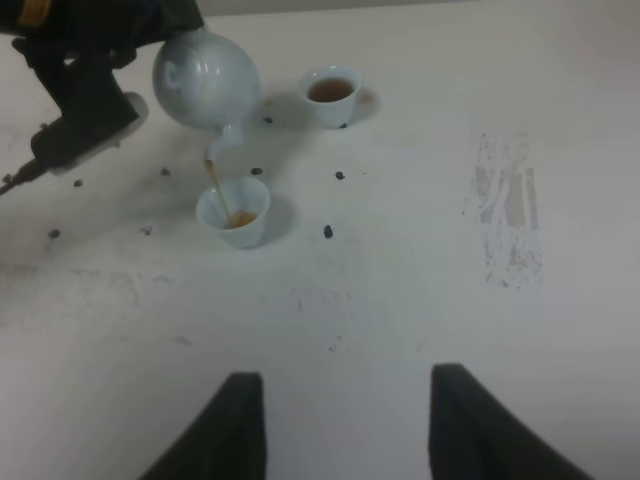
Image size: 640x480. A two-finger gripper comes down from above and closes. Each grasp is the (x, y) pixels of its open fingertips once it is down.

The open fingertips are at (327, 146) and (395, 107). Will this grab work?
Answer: No

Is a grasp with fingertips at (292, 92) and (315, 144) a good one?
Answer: No

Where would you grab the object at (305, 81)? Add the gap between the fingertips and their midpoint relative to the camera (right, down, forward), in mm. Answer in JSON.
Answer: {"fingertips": [[292, 115], [376, 100]], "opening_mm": 80, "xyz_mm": [15, -128, 570]}

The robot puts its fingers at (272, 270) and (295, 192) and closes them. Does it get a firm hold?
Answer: No

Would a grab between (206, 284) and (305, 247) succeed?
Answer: No

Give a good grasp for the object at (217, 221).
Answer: [[194, 243], [288, 209]]

